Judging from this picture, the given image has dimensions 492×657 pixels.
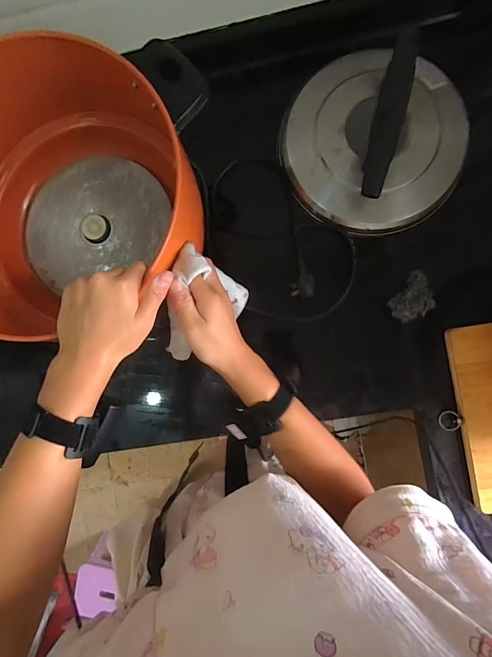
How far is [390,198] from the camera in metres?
0.512

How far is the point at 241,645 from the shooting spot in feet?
0.580

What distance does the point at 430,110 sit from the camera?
51.1 centimetres

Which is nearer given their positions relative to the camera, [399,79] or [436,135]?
[399,79]

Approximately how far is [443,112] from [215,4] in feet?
1.222

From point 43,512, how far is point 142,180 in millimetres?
423

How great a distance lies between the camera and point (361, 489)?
0.348m

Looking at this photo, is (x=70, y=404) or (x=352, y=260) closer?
(x=70, y=404)

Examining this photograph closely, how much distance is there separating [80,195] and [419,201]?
1.638 feet

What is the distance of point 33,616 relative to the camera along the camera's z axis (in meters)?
0.257

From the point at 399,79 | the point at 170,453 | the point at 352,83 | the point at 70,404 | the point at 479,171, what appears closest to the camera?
the point at 70,404

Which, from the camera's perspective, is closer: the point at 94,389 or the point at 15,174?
the point at 94,389

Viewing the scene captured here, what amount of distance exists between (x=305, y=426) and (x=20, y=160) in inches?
20.58

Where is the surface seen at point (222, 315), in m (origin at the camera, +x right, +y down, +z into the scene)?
(-0.025, -0.013, 0.350)

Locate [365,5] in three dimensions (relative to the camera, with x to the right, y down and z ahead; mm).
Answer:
(184, -497, 530)

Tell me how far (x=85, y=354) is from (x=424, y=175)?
1.704ft

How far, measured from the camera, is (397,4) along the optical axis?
0.534m

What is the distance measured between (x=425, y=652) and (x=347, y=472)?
0.192 metres

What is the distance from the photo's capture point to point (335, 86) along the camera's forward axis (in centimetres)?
51.1

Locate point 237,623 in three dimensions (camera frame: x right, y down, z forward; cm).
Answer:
(-0.5, 16.5, 18.8)

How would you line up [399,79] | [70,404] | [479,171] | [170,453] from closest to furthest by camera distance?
[70,404] < [399,79] < [479,171] < [170,453]

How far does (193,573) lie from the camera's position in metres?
0.235

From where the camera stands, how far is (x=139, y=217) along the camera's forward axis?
1.591ft
